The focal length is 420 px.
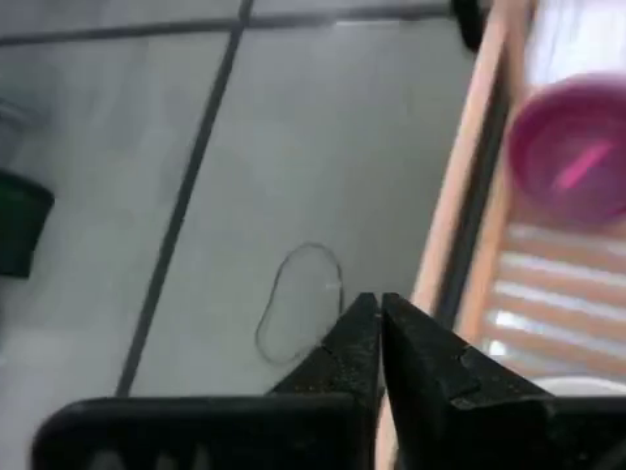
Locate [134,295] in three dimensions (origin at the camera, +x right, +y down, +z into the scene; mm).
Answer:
(-705, 241, 1720)

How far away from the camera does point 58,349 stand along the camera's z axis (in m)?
1.850

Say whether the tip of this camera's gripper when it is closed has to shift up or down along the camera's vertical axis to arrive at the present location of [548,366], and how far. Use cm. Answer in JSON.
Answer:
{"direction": "down", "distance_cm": 8.9}

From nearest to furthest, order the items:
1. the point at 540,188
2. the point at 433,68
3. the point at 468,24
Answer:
the point at 540,188 → the point at 468,24 → the point at 433,68

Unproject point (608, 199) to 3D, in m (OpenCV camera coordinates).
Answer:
(0.230, -0.028, 0.312)

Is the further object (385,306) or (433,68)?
(433,68)

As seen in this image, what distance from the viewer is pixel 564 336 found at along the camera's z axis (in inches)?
13.30

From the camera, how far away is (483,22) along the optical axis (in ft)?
1.461

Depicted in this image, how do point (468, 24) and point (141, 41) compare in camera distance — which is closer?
point (468, 24)

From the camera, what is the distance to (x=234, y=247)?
1548mm

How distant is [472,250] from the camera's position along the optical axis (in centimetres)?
38.2

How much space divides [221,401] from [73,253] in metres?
2.204

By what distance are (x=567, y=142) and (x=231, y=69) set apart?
1.684 metres

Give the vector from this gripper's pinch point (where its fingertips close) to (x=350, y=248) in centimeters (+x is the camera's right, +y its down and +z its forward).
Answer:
(10.2, 2.3, 122.6)

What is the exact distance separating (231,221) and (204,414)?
1.578m

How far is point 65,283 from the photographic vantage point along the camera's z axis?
193.3 centimetres

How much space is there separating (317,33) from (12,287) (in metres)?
1.853

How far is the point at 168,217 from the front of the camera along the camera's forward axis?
1.742m

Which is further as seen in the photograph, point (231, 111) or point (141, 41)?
point (141, 41)

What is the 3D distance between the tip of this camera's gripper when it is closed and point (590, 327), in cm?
31.1

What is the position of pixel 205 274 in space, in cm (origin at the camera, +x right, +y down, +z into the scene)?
(-39.2, 14.6, 157.8)

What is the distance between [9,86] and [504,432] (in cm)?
329.1

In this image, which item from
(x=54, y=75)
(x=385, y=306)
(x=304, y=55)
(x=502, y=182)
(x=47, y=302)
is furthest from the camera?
(x=54, y=75)

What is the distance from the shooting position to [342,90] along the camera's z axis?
1.503m

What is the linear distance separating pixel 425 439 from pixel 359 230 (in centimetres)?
127.6

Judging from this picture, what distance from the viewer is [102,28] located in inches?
88.46

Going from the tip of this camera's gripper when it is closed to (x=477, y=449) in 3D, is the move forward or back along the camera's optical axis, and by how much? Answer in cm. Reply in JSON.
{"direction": "back", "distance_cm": 6.0}
